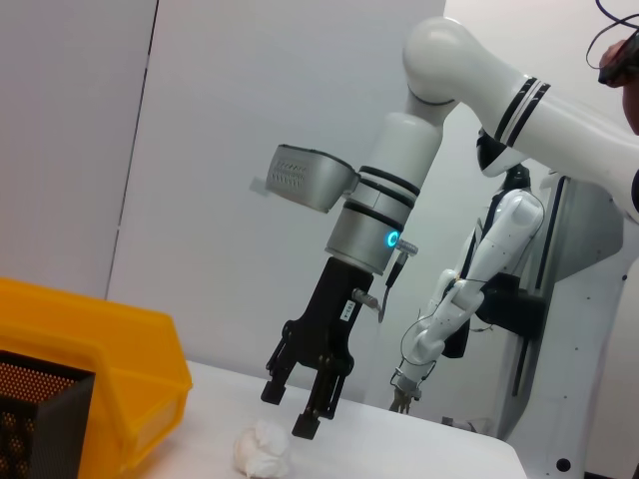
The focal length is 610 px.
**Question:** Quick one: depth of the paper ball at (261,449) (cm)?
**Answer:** 54.0

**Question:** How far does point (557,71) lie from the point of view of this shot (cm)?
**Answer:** 228.4

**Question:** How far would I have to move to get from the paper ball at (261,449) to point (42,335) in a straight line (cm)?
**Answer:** 21.4

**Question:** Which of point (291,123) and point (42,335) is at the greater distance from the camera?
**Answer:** point (291,123)

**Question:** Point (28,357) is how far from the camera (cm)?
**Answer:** 41.3

